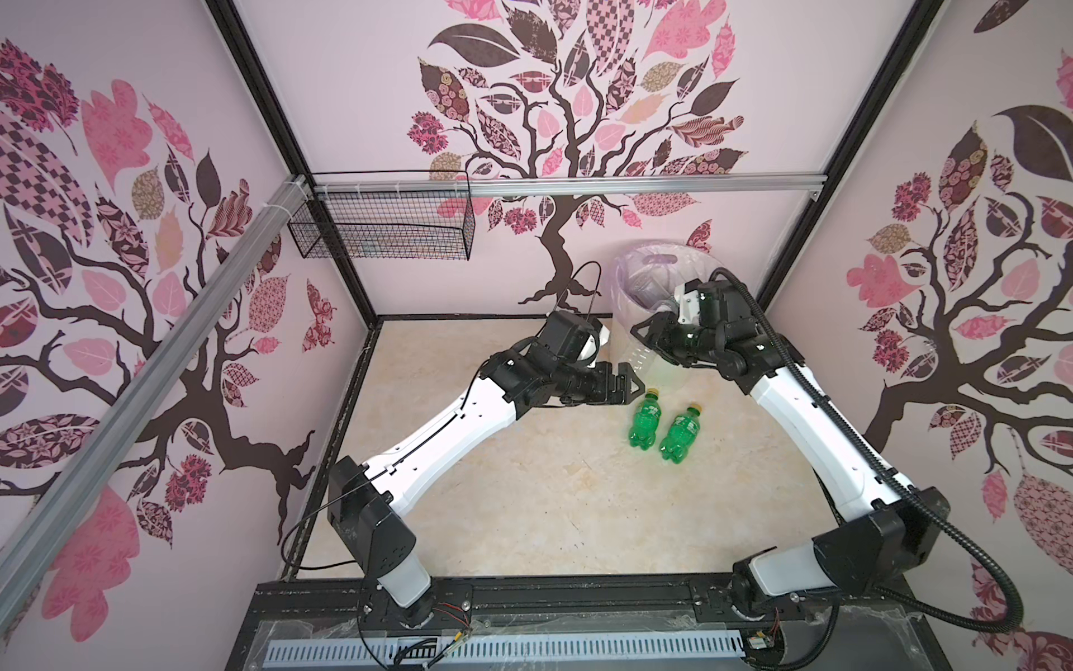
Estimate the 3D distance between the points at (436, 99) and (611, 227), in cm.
49.7
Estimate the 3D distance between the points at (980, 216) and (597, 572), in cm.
88.2
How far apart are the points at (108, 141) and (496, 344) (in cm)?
80.7
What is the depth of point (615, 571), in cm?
79.4
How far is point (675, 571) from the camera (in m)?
0.794
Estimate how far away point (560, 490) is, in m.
0.896
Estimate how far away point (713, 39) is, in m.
0.751
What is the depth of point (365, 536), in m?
0.412
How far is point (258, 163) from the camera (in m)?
0.807
